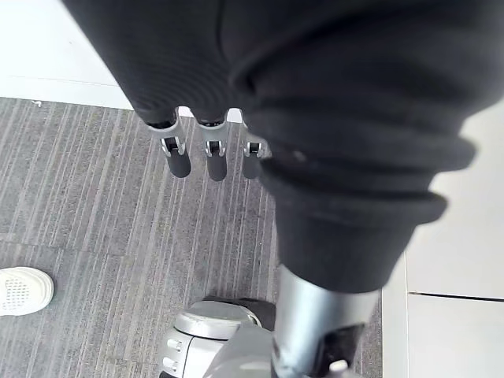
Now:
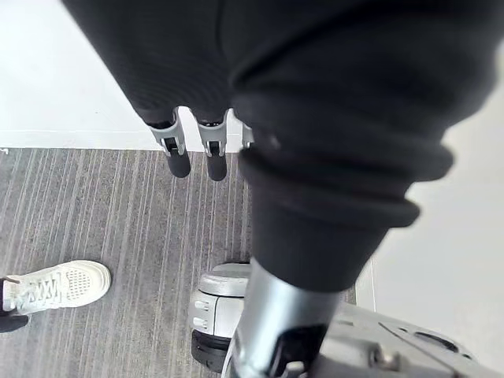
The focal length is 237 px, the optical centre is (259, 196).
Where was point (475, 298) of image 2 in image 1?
out of view
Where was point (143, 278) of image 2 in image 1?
[177, 237]
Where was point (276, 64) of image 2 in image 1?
on the gripper
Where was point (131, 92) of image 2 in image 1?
on the gripper
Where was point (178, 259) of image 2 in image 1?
[212, 221]
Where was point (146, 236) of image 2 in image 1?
[182, 198]
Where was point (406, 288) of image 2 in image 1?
[454, 239]
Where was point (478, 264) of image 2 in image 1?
out of view
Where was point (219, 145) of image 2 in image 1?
on the gripper
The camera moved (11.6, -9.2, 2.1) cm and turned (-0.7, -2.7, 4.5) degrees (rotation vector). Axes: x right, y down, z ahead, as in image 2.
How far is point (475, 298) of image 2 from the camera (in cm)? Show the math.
In image 1: out of view, so can't triangulate
Depth ≈ 21.6 cm
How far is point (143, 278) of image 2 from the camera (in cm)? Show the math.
In image 1: (177, 237)
Lens distortion: small
Without the rotation = (177, 237) rotated by (0.7, 2.7, -4.5) degrees = (193, 239)
Parallax in x = 193 - 143 = 50 px
Pixels from centre = 193 - 259 = -66 px
Depth = (focal length * move right - pixels from centre * move ahead) / parallax = (237 * 11.6 - (-66) * 2.1) / 50 = (2749.2 - (-138.6)) / 50 = 2887.8 / 50 = 57.8 cm
